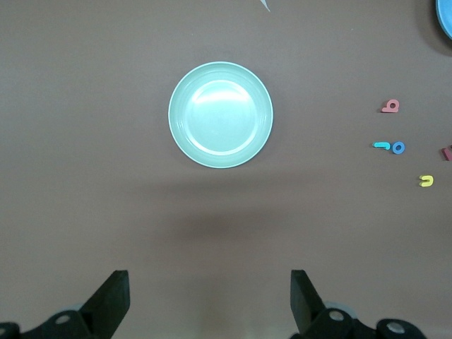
how far in front of the tool tip is the green plate at (220, 113), along the approach
(in inches)
Answer: 15.1 in
